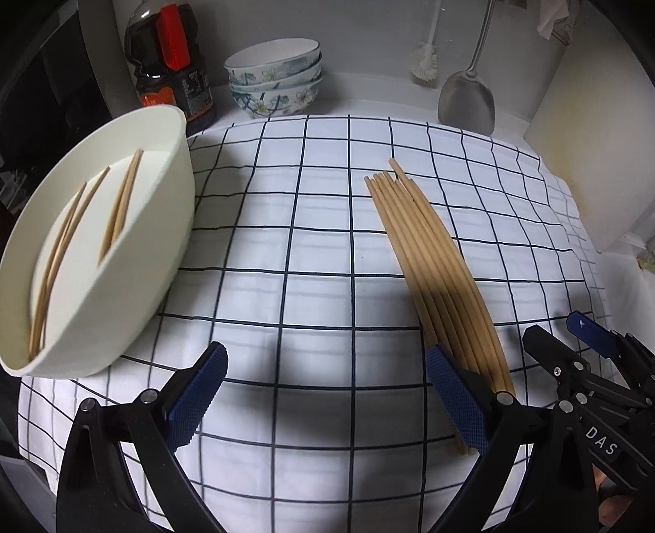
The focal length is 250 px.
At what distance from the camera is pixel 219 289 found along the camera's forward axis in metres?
0.17

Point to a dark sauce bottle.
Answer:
(168,62)

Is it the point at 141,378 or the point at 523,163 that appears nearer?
the point at 141,378

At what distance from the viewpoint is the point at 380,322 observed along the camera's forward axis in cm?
16.3

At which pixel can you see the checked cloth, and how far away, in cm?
[287, 230], 19.4 cm

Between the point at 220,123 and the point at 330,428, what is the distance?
0.37m

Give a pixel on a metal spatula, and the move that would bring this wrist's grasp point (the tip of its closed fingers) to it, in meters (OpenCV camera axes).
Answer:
[467,99], offset (0.180, -0.260, 0.098)

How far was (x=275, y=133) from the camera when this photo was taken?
0.783ft

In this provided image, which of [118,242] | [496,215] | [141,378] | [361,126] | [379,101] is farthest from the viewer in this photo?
[379,101]

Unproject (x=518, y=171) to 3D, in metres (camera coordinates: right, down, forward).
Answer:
(0.253, -0.136, 0.241)

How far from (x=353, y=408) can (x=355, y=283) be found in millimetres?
84

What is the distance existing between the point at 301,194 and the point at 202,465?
224 millimetres

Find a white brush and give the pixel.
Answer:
[426,62]

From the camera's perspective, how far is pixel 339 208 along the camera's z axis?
20.7 cm

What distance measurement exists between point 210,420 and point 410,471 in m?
0.13

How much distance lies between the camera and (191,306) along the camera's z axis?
0.532 ft

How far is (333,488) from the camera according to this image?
11.1cm

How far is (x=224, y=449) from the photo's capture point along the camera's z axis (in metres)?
0.12

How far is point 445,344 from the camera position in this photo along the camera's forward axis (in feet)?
0.50

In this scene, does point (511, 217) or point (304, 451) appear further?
point (511, 217)

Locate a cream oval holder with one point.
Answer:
(135, 254)

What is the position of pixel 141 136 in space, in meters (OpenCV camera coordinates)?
(-0.215, -0.160, 0.199)
